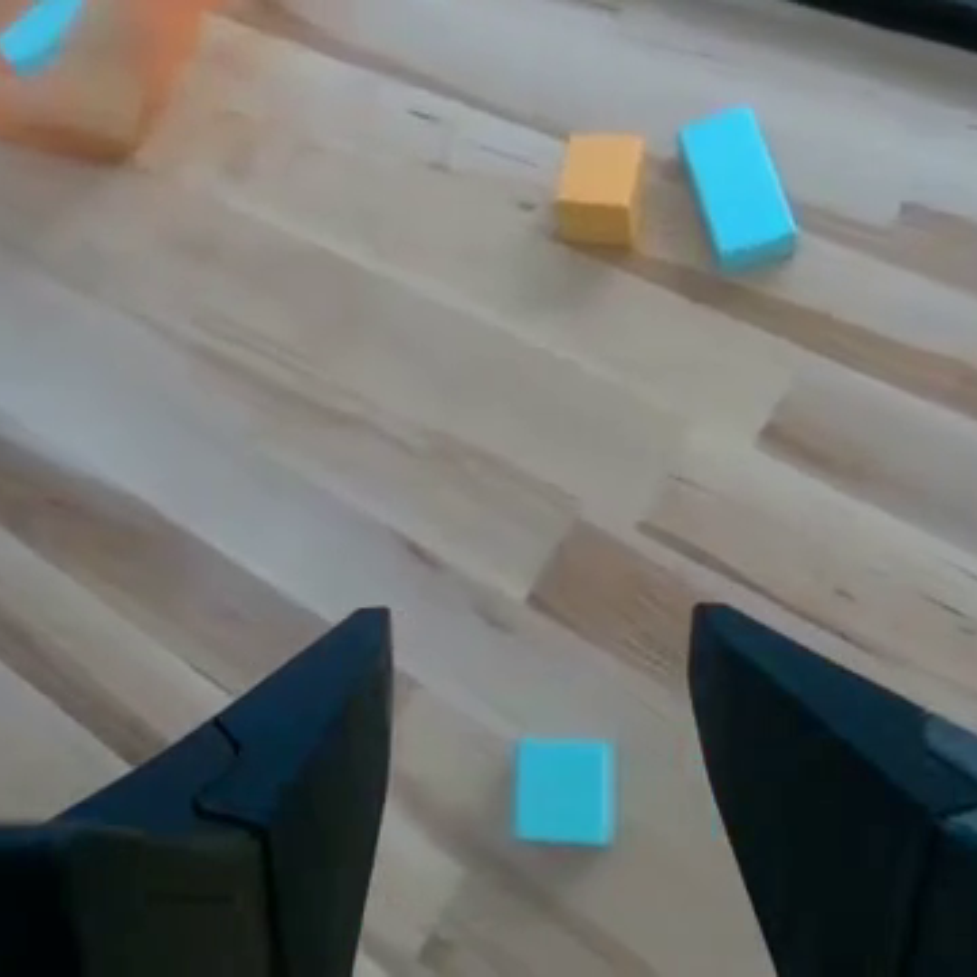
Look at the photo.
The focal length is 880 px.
Prompt: How much should the hand move up or down, in its own frame, to line up with the teal block located at <736, 185> (mm)? Roughly is fine. Just the number. Positive means up.
Response: 48

Prompt: Give me the fingertip distance to the orange block located at <601, 191>. (Unit: mm) Roughly is fine. Just the number.
Response: 263

Prompt: Question for the scene: gripper goes 200 millimeters ahead in its facing direction — is the teal block located at <736, 185> still beyond it? (yes/no)
Response: yes

Prompt: How far do I shift left or right to line up with the teal block located at <736, 185> (mm)? Roughly is fine. Just the number. Count right as positive.
Response: 93

